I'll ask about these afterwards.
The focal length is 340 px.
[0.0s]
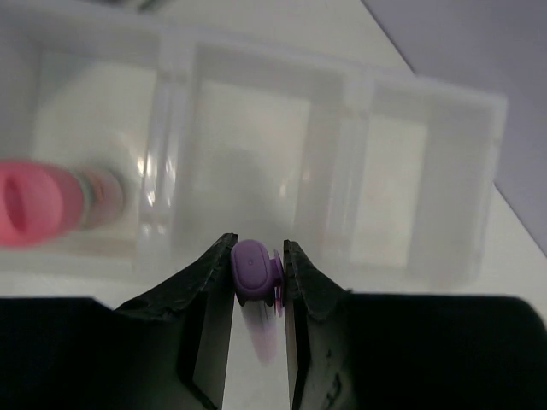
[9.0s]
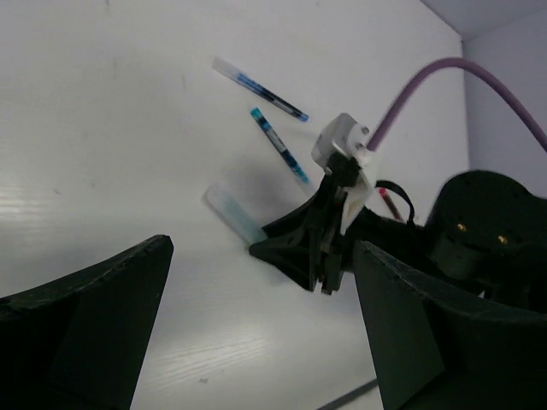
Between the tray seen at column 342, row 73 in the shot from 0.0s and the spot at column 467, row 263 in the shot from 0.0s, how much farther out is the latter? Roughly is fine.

around 38 millimetres

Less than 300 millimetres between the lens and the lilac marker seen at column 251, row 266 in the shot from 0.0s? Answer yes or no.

yes

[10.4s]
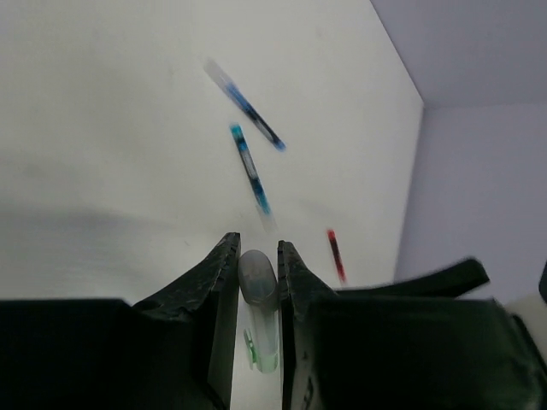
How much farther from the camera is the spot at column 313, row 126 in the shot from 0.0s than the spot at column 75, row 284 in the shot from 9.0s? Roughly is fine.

197 millimetres

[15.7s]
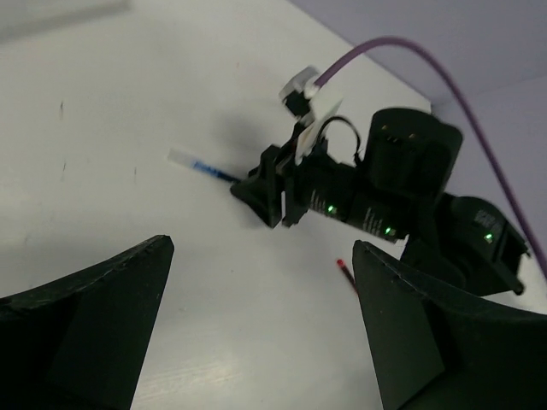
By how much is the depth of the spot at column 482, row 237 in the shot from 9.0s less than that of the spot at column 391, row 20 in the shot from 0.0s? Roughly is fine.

97 millimetres

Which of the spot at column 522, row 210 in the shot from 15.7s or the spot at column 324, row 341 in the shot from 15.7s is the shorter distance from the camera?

the spot at column 324, row 341 in the shot from 15.7s

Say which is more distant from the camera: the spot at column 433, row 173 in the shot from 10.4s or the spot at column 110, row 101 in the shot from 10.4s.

the spot at column 433, row 173 in the shot from 10.4s

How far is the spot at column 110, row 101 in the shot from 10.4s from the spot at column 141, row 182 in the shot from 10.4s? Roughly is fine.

around 66 millimetres

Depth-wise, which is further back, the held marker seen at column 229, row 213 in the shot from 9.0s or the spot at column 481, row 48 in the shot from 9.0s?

the spot at column 481, row 48 in the shot from 9.0s

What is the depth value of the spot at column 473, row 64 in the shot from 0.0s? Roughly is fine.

around 266 millimetres

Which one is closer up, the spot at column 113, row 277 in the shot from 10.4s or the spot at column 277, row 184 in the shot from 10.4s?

the spot at column 113, row 277 in the shot from 10.4s

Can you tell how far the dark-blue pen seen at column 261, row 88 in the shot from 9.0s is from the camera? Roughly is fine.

around 387 millimetres

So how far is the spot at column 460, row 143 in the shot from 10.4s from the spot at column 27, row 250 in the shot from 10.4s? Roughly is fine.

around 927 millimetres

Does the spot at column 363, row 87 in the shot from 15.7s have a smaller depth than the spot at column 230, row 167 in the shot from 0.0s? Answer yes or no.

no

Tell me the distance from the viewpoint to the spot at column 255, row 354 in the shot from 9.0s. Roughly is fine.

around 368 millimetres

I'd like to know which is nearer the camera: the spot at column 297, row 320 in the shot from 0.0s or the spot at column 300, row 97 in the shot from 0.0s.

the spot at column 297, row 320 in the shot from 0.0s

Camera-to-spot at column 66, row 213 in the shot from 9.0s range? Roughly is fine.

around 260 millimetres

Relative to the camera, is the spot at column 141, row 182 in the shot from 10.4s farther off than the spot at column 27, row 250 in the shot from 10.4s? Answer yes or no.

yes

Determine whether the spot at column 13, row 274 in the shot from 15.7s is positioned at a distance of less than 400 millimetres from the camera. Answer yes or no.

yes

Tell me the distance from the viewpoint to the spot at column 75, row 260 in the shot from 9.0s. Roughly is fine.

around 262 millimetres

